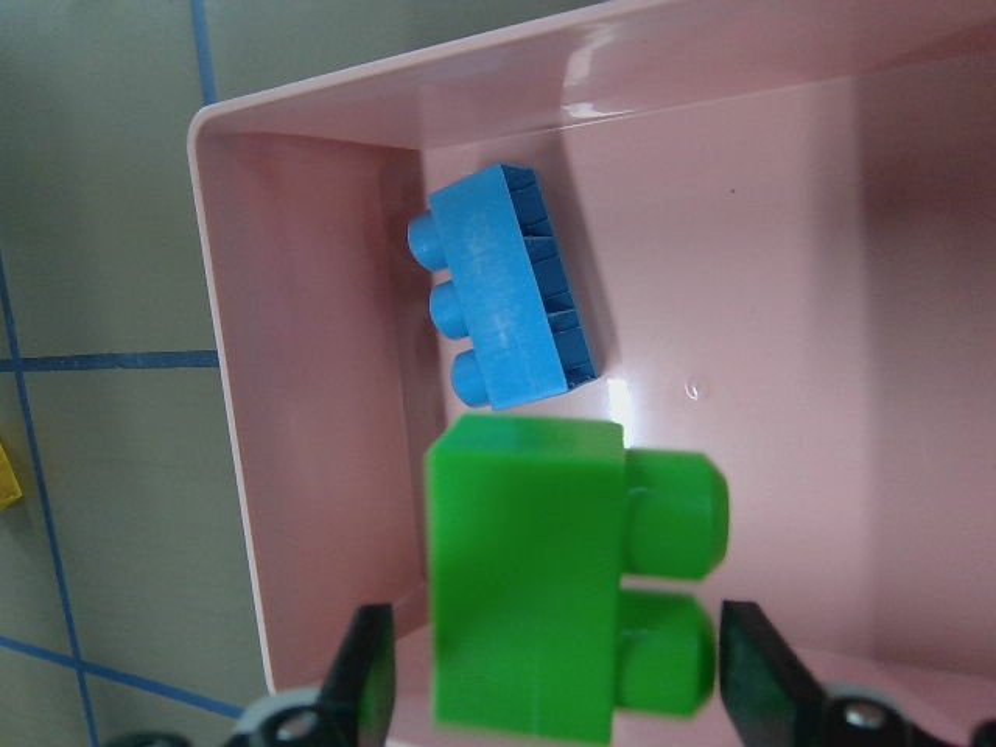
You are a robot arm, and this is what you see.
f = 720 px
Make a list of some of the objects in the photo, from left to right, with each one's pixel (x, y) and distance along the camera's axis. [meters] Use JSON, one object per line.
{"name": "yellow toy block", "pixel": [11, 492], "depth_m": 0.558}
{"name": "blue toy block", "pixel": [508, 290], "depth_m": 0.292}
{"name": "pink plastic bin", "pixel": [775, 221], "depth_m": 0.272}

